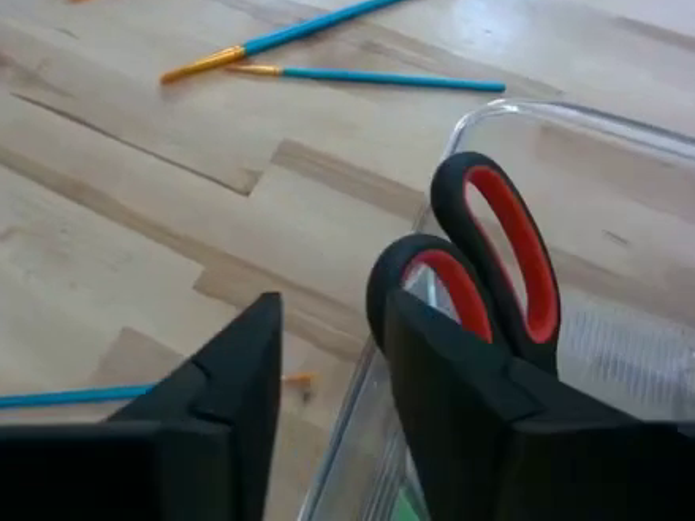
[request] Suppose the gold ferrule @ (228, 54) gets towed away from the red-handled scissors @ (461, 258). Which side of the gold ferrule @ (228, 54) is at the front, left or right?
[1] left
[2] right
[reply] 1
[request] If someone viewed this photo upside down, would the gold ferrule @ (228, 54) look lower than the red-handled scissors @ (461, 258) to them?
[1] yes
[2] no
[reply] 1
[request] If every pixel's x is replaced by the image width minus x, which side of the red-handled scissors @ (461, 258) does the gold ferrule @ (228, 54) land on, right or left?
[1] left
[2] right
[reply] 2
